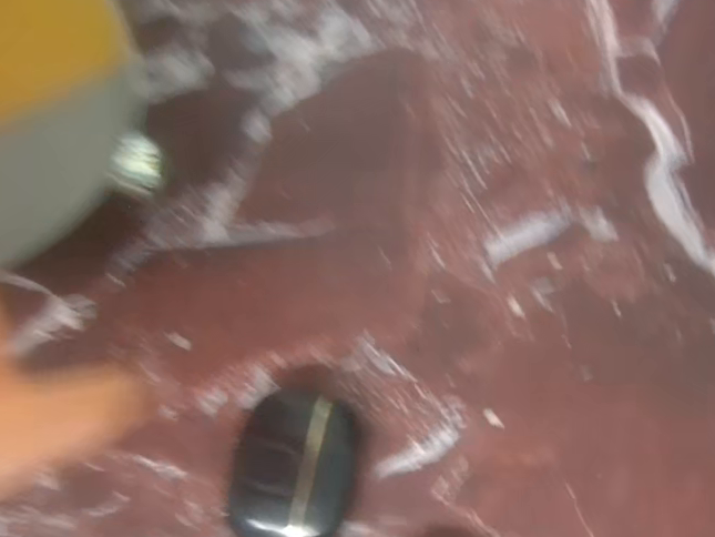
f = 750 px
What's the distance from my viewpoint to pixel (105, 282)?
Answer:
I'd say 31 centimetres.
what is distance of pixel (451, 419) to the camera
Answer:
27 centimetres.
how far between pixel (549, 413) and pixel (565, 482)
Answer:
Around 2 centimetres, point to point.
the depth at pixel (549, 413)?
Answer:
It's roughly 27 centimetres from the lens.
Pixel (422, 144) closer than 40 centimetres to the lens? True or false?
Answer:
True
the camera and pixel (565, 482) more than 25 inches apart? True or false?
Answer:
False
